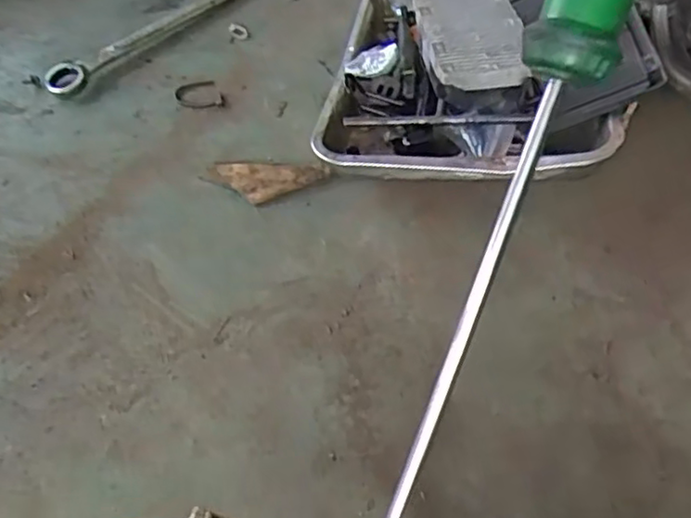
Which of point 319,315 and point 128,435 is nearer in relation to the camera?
point 128,435

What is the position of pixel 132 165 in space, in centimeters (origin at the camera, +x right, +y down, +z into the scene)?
(-24.0, -10.5, 76.6)

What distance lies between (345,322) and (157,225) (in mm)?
238

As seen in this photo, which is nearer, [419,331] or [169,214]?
[419,331]

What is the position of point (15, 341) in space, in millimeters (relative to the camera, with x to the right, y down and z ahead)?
(-295, 74, 610)

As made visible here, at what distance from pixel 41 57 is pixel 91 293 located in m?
0.45

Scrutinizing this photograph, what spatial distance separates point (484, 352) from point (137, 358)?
298 millimetres

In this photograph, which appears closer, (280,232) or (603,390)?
(603,390)

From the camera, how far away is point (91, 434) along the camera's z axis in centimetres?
54.6

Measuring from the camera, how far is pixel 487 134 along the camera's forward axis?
2.218 feet

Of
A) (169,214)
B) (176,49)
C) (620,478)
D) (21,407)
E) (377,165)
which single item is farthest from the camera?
(176,49)

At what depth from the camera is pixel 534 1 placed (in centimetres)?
82.0

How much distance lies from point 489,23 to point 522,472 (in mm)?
460

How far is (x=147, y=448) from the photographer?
0.54 metres

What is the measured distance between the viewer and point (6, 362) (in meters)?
0.59

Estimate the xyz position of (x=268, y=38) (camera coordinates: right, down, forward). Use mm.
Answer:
(-102, -293, 905)

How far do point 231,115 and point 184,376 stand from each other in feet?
1.16

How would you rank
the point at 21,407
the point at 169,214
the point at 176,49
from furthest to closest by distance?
the point at 176,49
the point at 169,214
the point at 21,407

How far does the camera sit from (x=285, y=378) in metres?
0.57

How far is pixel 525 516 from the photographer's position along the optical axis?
49.8 cm

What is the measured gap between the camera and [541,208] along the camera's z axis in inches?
27.37

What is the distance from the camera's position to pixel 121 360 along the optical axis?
59.1 cm

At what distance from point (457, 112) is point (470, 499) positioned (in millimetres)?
380
